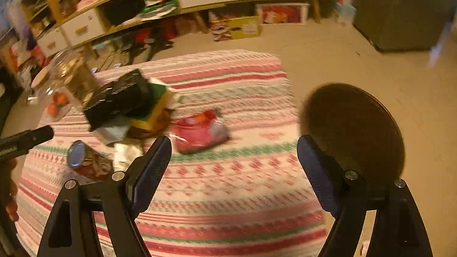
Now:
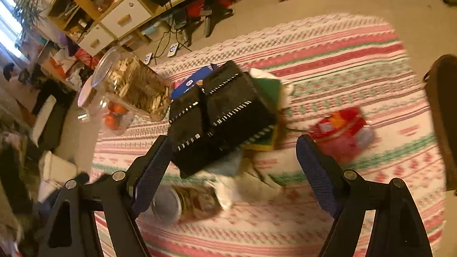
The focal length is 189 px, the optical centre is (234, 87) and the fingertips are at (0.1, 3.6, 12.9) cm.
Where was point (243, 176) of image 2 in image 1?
[130, 147]
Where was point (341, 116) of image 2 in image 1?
[205, 115]
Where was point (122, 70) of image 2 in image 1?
[71, 64]
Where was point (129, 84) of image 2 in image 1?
[73, 75]
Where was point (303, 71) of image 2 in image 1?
[193, 87]
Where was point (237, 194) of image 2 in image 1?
[123, 157]
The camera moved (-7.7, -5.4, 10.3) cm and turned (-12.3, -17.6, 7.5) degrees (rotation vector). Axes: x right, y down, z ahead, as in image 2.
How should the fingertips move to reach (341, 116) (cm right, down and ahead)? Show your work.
Match in image 1: (205, 115)
Lens distortion: too large to triangulate
Depth: about 18.7 cm
Right of the camera: about 12.0 cm
Down from the camera: about 3.3 cm
From the fingertips = (right, down, depth) - fingertips = (12.0, 3.3, 18.7) - (0.1, 3.6, 12.9) = (11.9, -0.3, 5.8) cm
Would the fingertips close on that exact spot? no
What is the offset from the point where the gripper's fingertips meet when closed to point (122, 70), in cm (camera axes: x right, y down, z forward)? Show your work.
Match in image 1: (71, 64)
Lens distortion: too large to triangulate
Depth: about 27.4 cm
Right of the camera: about -18.8 cm
Down from the camera: about -2.9 cm
From the fingertips = (right, down, depth) - fingertips = (-18.8, -2.9, 27.4) - (0.1, 3.6, 12.9) = (-18.9, -6.5, 14.5) cm
Would the fingertips close on that exact spot? no
